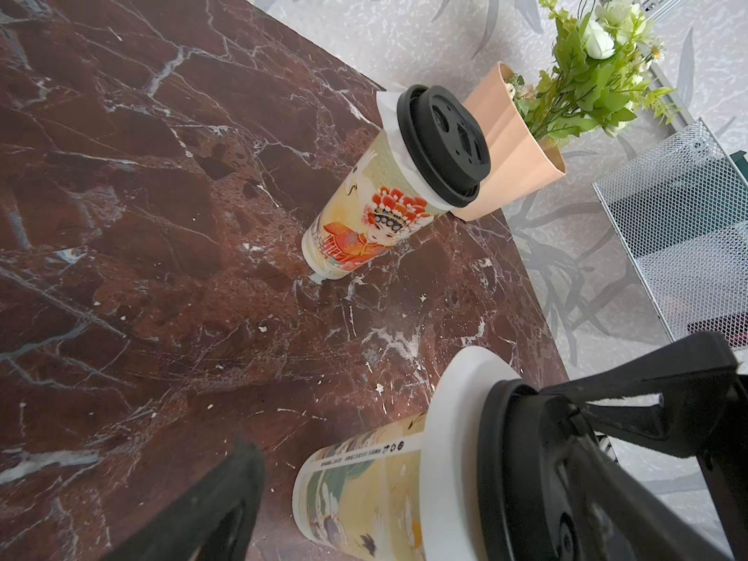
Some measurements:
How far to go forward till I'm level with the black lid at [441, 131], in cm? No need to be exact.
17 cm
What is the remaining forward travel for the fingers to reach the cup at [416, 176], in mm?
163 mm
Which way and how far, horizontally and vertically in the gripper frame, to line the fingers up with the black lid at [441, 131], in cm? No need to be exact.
right 2 cm / up 8 cm
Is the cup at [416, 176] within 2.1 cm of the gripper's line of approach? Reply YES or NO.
NO
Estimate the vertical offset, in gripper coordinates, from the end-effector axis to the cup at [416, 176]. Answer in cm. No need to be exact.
up 5 cm
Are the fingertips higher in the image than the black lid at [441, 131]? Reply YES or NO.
NO
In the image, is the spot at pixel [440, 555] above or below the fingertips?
below
